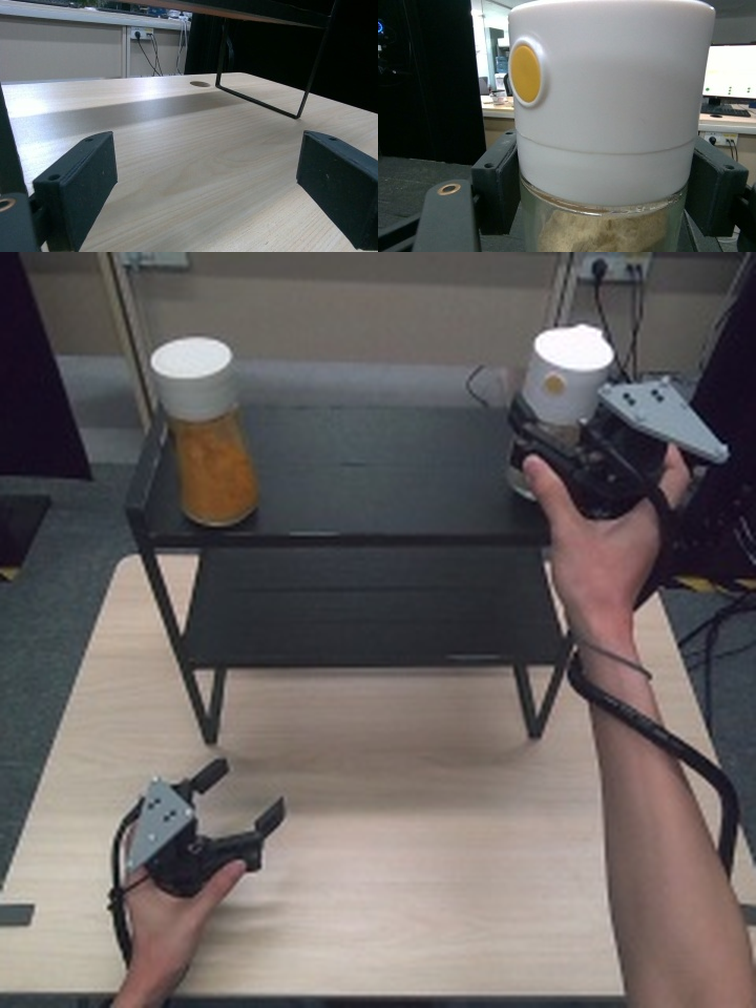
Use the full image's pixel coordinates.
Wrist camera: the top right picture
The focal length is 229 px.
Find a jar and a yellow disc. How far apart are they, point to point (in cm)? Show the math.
Jar: pixel (610, 105), depth: about 5.5 cm
Yellow disc: pixel (525, 74), depth: about 6.0 cm
Offset in the image plane: about 2.3 cm
Depth offset = 6.0 - 5.5 = 0.5 cm
Straight-line distance = sqrt(offset in the image plane^2 + depth offset^2) = sqrt(2.3^2 + 0.5^2) = 2.4 cm
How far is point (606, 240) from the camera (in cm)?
6.6
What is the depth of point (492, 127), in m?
1.559
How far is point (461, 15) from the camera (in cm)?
109.2
